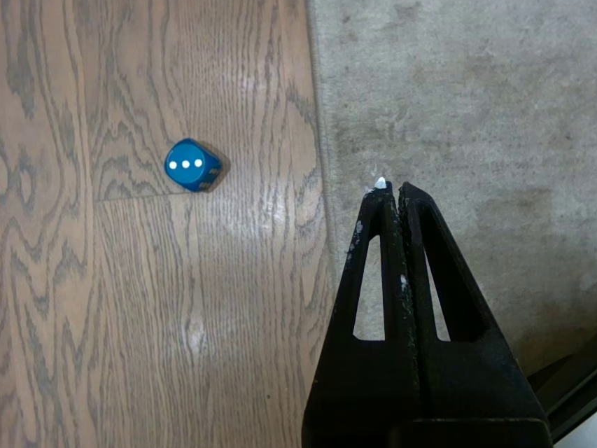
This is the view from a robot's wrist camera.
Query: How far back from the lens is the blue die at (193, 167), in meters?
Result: 0.517 meters.
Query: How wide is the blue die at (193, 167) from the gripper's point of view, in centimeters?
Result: 5.9 centimeters.
